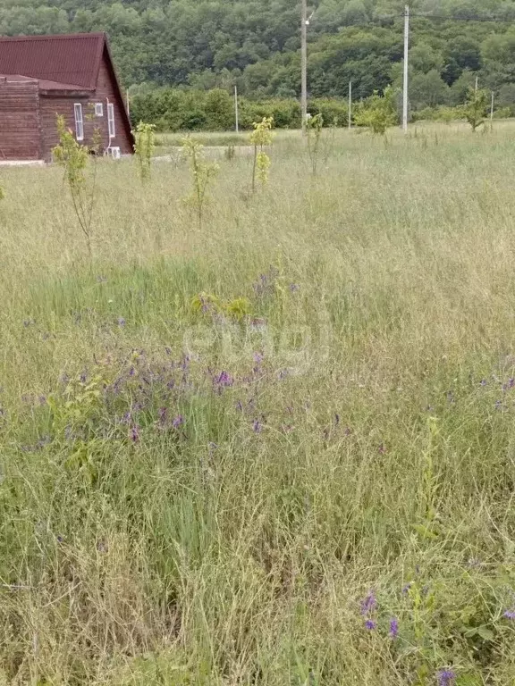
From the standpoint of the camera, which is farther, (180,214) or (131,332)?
(180,214)

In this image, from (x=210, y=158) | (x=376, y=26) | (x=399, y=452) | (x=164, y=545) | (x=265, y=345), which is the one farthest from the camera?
(x=376, y=26)

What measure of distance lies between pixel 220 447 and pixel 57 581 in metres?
0.83

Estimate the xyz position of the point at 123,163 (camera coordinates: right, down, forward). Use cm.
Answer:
(-380, -512, 1964)

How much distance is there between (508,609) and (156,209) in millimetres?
7896

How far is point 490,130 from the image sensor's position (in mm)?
26109

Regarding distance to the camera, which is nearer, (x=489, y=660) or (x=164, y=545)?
(x=489, y=660)

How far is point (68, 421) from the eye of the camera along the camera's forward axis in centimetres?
287

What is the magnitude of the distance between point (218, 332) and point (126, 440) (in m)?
1.55

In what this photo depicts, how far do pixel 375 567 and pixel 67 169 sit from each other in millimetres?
6338

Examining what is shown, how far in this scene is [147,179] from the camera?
1220 centimetres

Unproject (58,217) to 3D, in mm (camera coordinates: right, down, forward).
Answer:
(-2371, -1497, 8234)

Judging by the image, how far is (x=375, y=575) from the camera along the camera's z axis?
2.18 m

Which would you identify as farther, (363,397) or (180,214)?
(180,214)

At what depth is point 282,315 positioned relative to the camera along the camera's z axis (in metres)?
4.67

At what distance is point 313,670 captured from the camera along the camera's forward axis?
5.95ft

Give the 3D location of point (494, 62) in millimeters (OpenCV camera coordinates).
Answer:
(23841, -28151, 69375)

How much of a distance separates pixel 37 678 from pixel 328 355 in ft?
7.85

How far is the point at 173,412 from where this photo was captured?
9.87 ft

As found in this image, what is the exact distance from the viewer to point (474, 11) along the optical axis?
208 ft

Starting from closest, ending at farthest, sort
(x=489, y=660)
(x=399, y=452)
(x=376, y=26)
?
1. (x=489, y=660)
2. (x=399, y=452)
3. (x=376, y=26)

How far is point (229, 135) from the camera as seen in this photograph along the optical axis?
43281 millimetres

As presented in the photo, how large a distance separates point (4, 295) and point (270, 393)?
2.73 metres
